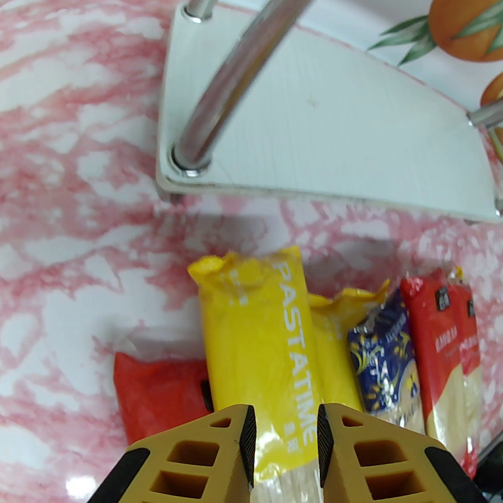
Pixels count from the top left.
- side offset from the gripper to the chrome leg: left: 0.6 in
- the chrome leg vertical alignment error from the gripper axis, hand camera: up: 3.4 in
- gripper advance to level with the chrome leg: 3.3 in
